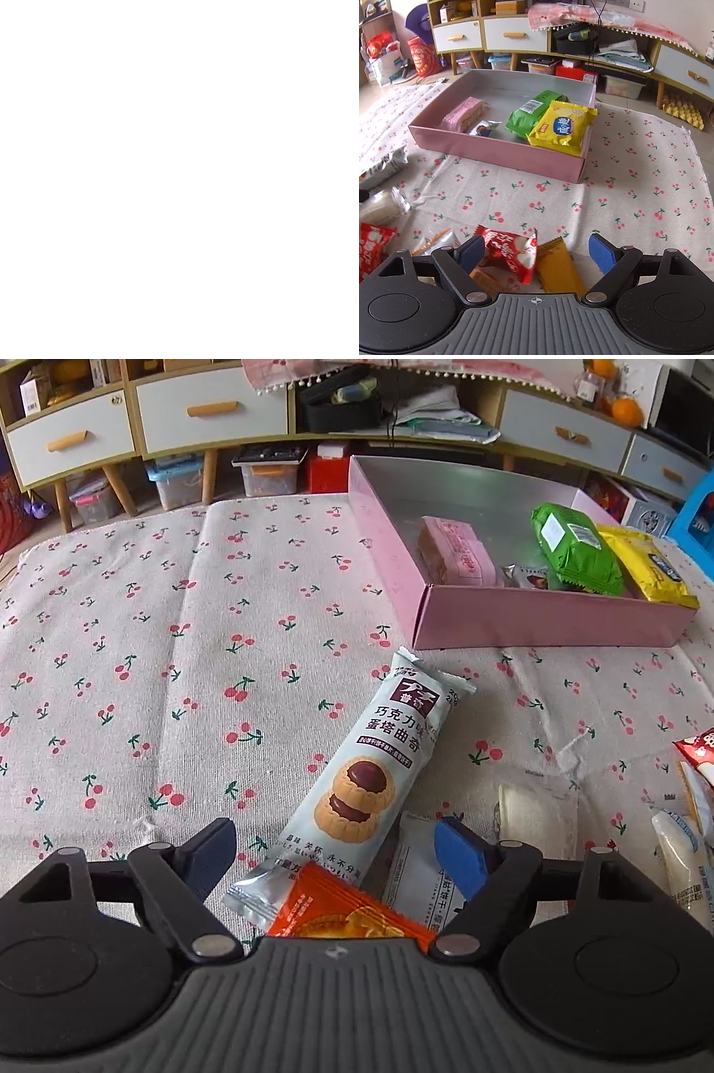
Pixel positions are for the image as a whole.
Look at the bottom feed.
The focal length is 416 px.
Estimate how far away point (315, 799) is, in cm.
15.4
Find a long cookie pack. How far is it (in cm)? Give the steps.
Location: (359, 772)
Opposite edges: (320, 775), (391, 824)
Span in pixels = sqrt((391 - 320)^2 + (824 - 775)^2) = 86 px
Actual span ≈ 3.3 cm
Distance = focal length * actual span / span in pixels = 416 * 3.3 / 86 = 16.0 cm
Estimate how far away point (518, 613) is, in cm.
21.0
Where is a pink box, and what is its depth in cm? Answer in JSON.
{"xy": [532, 617], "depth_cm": 21.3}
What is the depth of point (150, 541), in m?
0.294
